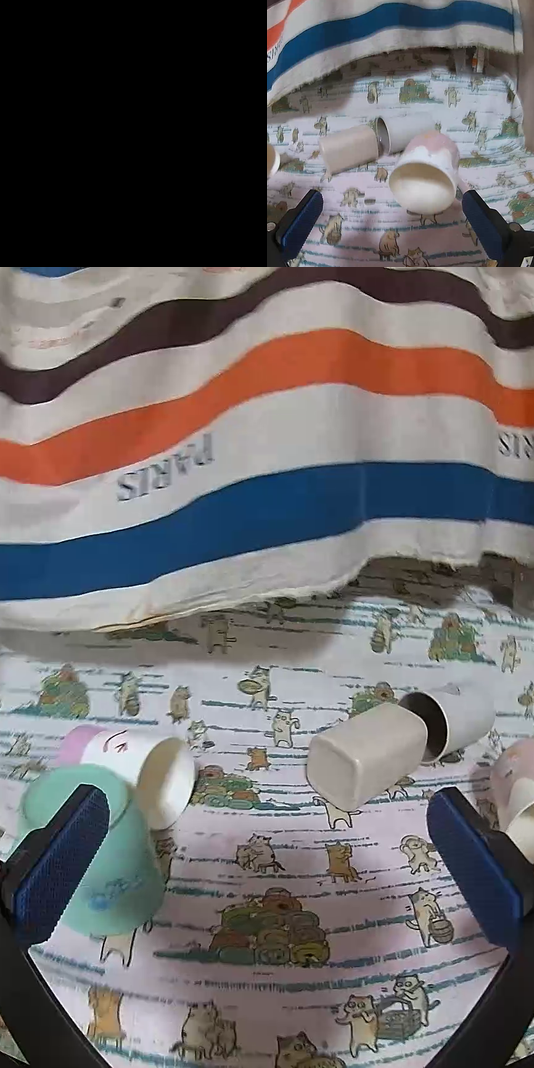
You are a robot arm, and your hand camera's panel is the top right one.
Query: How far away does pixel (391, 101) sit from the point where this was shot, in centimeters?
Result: approx. 40.8 centimeters
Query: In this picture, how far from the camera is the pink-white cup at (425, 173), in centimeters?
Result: approx. 18.9 centimeters
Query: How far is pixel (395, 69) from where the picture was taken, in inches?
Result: approx. 19.8 inches
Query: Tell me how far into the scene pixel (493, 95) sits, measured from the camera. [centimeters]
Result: approx. 39.7 centimeters
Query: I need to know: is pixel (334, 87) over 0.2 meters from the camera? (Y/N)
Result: Y
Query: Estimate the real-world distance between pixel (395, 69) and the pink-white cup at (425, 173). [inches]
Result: approx. 15.8 inches
